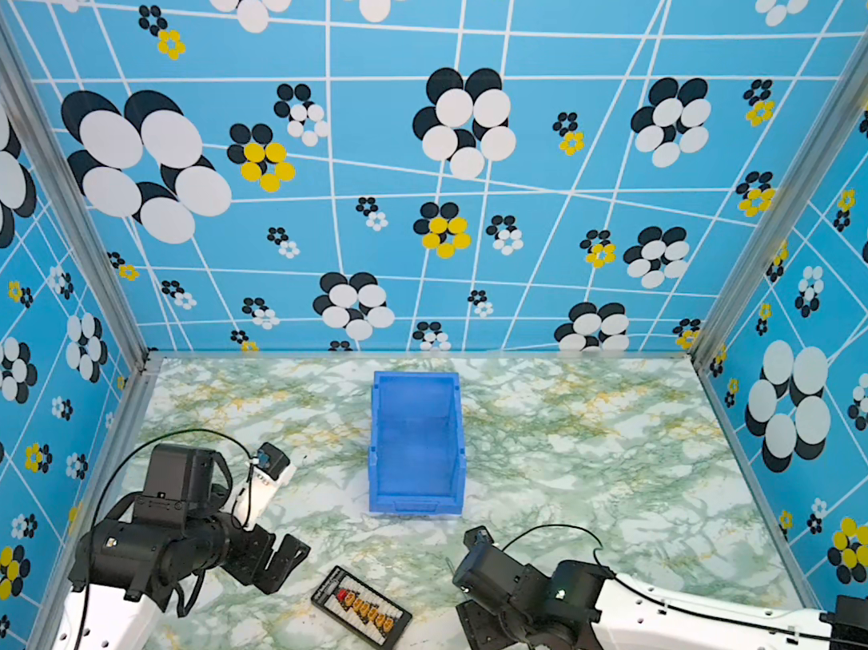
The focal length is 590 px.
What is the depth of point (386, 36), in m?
0.809
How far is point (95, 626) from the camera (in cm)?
45.5
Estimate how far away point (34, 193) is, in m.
0.924
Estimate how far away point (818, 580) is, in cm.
93.4
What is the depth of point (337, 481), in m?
1.033
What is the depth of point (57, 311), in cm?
99.8
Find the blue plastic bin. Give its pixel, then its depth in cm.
(417, 437), 109.5 cm
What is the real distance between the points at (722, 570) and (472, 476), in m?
0.414
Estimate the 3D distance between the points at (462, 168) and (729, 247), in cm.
51.3
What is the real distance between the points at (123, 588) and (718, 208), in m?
1.067
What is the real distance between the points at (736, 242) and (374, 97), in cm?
68.5
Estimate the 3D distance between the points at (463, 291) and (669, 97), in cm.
45.0
